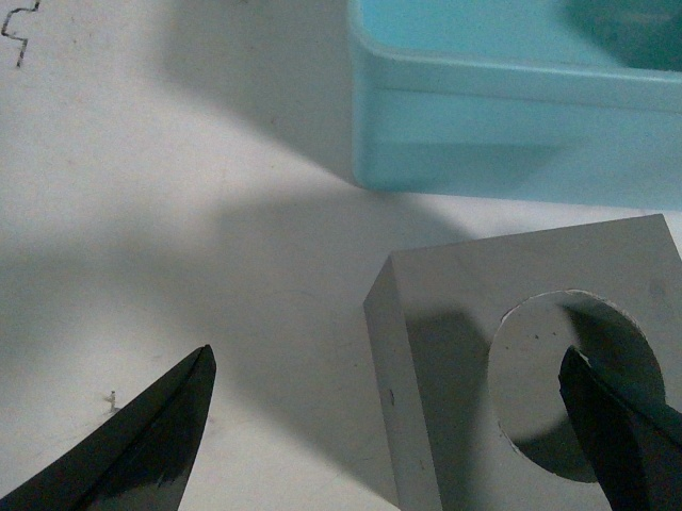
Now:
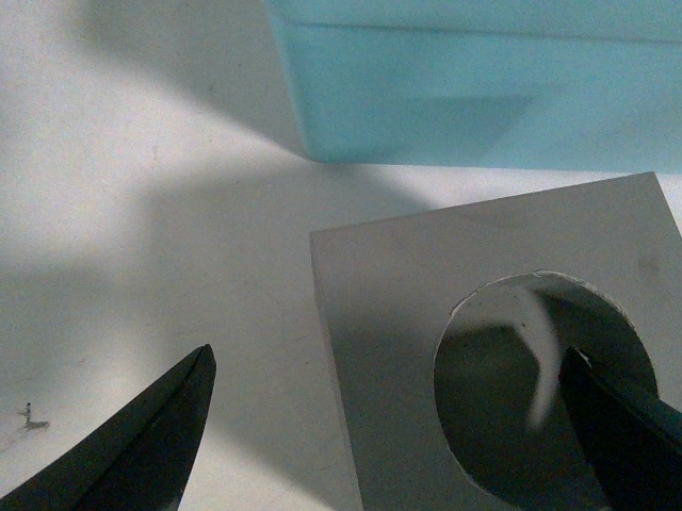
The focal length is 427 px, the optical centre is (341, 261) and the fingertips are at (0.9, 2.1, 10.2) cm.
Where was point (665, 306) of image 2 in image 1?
[671, 321]
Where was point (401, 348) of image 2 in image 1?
[463, 347]
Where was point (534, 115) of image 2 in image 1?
[559, 161]
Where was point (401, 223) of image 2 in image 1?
[462, 247]
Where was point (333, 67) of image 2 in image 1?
[399, 120]
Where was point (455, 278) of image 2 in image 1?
[504, 293]
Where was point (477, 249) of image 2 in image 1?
[522, 271]
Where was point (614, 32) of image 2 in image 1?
[628, 104]
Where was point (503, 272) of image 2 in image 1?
[542, 289]
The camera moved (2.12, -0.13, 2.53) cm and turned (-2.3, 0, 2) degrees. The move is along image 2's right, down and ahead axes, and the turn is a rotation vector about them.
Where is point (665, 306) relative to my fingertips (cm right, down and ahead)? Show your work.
Same point in image 1: (671, 321)
Lens distortion: small
Without the rotation = (671, 321) rotated by (2.3, 0, -2) degrees = (671, 292)
Shift in y = 292 - 306 = -14 px
Pixels from centre = 292 - 261 = 31 px
Depth = (focal length * move down - pixels from centre * move ahead) / shift = (427 * (-0.13) - 31 * 2.53) / (-14) = (-55.51 - 78.43) / (-14) = -133.94 / (-14) = 9.6 cm
Right of the camera = (x - centre x) * depth / focal length = (665 - 341) * 9.6 / 427 = 7.3 cm
Down from the camera = (y - centre y) * depth / focal length = (306 - 261) * 9.6 / 427 = 1.0 cm
Offset = (right, down, depth) - fingertips = (7.3, 1.0, 9.6) - (0.9, 2.1, 10.2) = (6.4, -1.1, -0.6) cm
Between the fingers? no
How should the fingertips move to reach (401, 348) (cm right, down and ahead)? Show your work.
Same point in image 1: (463, 347)
Lens distortion: small
Without the rotation = (463, 347) rotated by (2.3, 0, -2) degrees = (465, 325)
Shift in x = 465 - 401 = 64 px
Pixels from centre = 465 - 341 = 124 px
Depth = (focal length * move right - pixels from centre * move ahead) / shift = (427 * 2.12 - 124 * 2.53) / 64 = (905.24 - 313.72) / 64 = 591.52 / 64 = 9.2 cm
Right of the camera = (x - centre x) * depth / focal length = (401 - 341) * 9.2 / 427 = 1.3 cm
Down from the camera = (y - centre y) * depth / focal length = (348 - 261) * 9.2 / 427 = 1.9 cm
Offset = (right, down, depth) - fingertips = (1.3, 1.9, 9.2) - (0.9, 2.1, 10.2) = (0.4, -0.2, -1.0) cm
Between the fingers? yes
